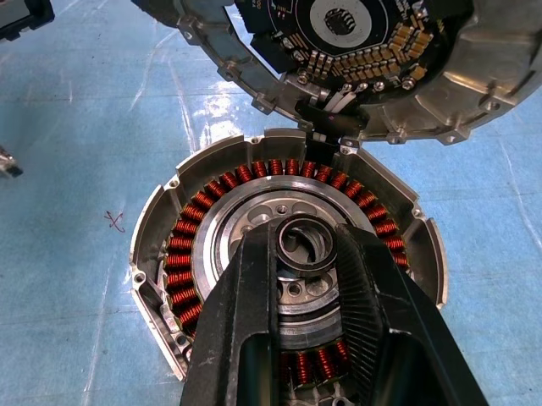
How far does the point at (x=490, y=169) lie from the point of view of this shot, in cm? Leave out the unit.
16.6
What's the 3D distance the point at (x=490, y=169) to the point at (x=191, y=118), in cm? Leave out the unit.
15.6
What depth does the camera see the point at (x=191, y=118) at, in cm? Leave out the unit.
17.9
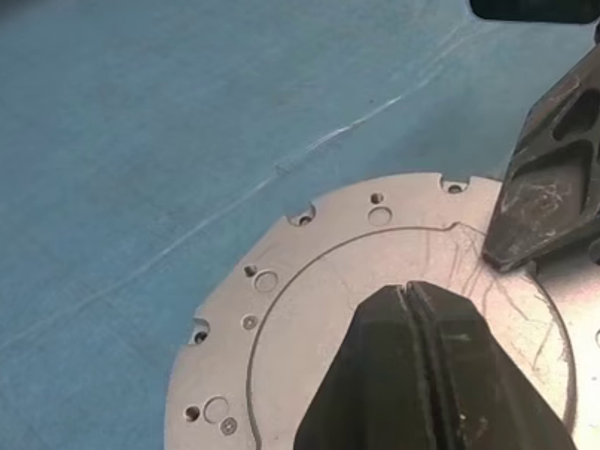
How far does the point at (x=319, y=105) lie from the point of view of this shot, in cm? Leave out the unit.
25.3
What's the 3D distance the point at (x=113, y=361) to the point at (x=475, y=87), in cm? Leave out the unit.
17.5
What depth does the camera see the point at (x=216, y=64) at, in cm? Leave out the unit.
29.1
